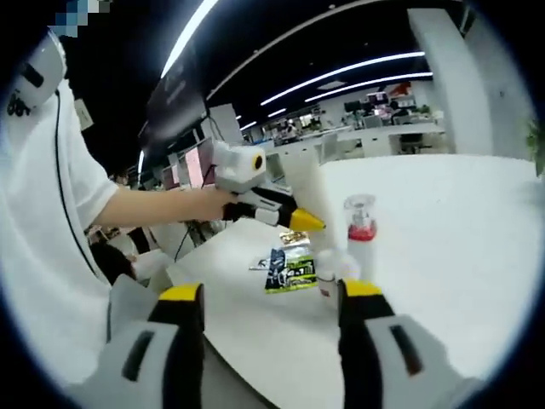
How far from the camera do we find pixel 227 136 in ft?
14.802

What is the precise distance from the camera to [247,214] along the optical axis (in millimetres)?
267

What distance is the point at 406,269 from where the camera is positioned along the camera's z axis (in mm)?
238

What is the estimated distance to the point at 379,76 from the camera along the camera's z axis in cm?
384.5

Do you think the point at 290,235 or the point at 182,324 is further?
the point at 290,235

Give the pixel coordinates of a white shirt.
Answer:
(51, 213)

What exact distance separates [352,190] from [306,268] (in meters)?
0.414

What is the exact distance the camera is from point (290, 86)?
440.6 centimetres

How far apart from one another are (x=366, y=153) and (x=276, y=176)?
234.1cm

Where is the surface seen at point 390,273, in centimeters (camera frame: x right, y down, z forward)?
(21.6, 12.5, 25.1)

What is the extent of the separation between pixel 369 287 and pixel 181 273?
21.10 inches

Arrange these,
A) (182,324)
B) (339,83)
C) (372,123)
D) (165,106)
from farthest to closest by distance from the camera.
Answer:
(339,83), (372,123), (165,106), (182,324)

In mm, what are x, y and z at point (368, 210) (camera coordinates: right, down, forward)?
(120, 9, 197)

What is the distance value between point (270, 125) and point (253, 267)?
535.5 centimetres

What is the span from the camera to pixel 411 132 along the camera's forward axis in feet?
5.069

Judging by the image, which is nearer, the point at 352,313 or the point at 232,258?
the point at 352,313

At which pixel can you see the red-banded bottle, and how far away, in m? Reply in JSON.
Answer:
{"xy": [360, 226], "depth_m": 0.205}

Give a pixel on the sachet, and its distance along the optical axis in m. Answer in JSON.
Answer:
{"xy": [289, 268], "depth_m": 0.368}

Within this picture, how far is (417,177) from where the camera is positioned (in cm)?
51.9

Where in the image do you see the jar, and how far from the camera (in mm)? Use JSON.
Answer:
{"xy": [328, 274], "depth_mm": 205}

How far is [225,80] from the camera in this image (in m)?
3.047
